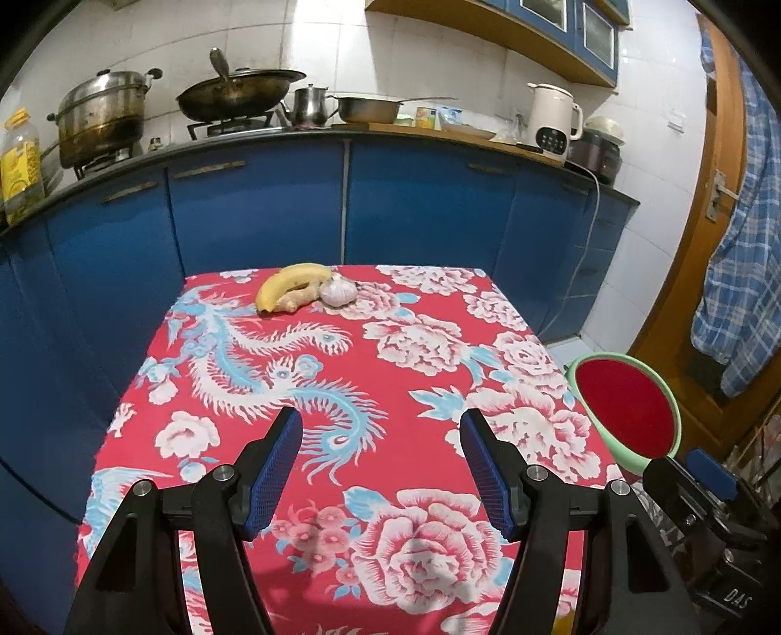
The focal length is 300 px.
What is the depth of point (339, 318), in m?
0.413
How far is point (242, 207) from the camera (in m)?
0.531
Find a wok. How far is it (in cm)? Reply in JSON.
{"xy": [242, 93], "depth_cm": 47.3}
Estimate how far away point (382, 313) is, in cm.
43.1
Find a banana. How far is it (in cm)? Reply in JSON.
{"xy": [299, 274], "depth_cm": 45.1}
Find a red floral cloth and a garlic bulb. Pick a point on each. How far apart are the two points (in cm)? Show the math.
Red floral cloth: at (380, 539), depth ≈ 19.4 cm
Garlic bulb: at (337, 292), depth ≈ 41.6 cm
Offset across the image ≈ 22.5 cm
Depth offset = 41.6 − 19.4 = 22.2 cm
Distance = √(offset across the image² + depth offset²) = √(22.5² + 22.2²) = 31.6 cm
